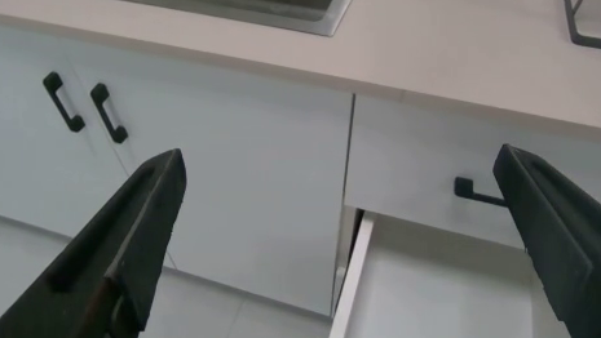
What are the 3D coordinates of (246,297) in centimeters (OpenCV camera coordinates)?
(-13.0, 30.2, 99.7)

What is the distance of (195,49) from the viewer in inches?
16.96

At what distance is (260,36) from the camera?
441 mm

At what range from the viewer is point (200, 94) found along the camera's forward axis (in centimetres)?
50.7

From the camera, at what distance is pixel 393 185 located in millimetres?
528

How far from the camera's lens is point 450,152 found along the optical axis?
0.454 meters

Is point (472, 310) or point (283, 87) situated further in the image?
point (472, 310)

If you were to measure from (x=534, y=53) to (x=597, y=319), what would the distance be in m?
0.434

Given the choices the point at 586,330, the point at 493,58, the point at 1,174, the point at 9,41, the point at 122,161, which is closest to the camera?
the point at 586,330

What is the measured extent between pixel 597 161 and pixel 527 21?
190 millimetres

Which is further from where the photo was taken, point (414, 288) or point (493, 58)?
point (414, 288)

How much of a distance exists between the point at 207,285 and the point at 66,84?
59.5cm

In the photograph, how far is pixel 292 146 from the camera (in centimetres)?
53.3

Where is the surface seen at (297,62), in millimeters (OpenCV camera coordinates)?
(-3, -103, 415)

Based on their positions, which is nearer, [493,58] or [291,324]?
[493,58]

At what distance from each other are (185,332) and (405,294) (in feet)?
1.720

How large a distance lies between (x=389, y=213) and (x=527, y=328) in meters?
0.335

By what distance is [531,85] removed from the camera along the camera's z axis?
40.4 centimetres

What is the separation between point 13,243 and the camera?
3.637 feet

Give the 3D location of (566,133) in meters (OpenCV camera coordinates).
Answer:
(0.241, -0.032, 0.379)

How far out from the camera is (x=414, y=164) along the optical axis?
487mm

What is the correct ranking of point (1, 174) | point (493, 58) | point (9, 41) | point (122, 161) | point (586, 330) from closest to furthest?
point (586, 330) < point (493, 58) < point (9, 41) < point (122, 161) < point (1, 174)

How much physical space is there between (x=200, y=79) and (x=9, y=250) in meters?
0.936
